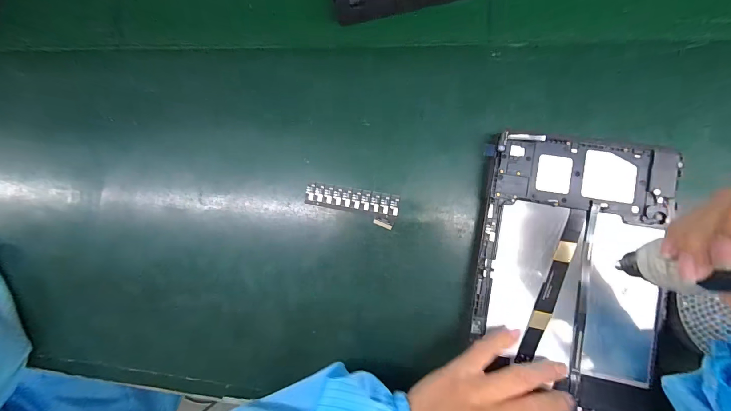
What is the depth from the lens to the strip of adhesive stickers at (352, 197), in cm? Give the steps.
Edge pixels: (305, 192), (398, 208)
Physical size parallel to the image plane ~ 10.0 cm
Size in pixels = sqrt((398 - 305)**2 + (208 - 192)**2) = 94 px
Focal length ~ 310 px
Depth = focal length * physical size / size in pixels = 310 * 10.0 / 94 = 33.0 cm
